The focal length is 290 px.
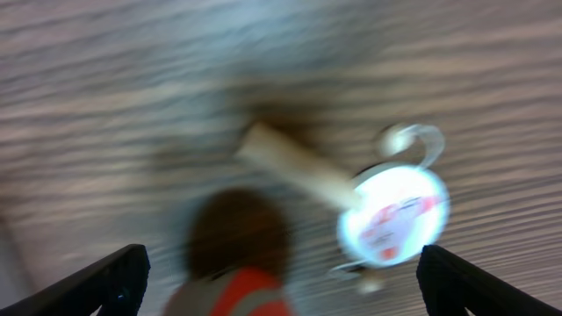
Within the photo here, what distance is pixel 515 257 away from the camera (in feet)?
0.501

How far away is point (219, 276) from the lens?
0.114m

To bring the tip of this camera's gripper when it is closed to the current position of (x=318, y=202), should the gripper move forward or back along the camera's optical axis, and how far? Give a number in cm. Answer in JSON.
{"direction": "forward", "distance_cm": 4.2}

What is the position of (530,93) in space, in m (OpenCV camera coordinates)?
(0.116, -0.029, 0.130)

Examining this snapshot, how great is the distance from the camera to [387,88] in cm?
12.5

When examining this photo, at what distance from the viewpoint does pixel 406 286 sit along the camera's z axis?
15.3 cm

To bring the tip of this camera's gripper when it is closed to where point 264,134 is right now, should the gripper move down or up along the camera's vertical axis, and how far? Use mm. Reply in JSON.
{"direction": "up", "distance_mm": 44}

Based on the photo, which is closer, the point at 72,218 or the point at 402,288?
the point at 72,218

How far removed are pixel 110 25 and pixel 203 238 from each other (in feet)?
0.329

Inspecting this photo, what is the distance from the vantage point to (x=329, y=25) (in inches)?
4.60

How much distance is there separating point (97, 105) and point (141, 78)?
2.2cm

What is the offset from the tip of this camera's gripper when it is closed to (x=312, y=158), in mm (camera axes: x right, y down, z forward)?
(14, -34, 25)

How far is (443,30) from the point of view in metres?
0.120

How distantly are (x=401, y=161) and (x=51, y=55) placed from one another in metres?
0.156

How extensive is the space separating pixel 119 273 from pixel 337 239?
0.320 feet

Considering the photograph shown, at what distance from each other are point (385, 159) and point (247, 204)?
6.8 centimetres

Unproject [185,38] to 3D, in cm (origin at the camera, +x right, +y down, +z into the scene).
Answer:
(-3.8, -4.8, 11.5)

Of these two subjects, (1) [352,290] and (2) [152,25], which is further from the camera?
(1) [352,290]

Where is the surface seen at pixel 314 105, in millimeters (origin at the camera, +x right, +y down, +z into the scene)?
(16, -22, 125)

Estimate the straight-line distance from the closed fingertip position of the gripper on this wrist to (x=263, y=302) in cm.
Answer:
2.4

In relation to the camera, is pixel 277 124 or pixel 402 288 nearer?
pixel 277 124

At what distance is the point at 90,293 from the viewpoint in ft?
0.230

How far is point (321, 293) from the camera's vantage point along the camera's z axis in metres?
0.150

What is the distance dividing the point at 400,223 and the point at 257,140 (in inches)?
3.03

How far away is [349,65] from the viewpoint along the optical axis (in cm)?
12.1
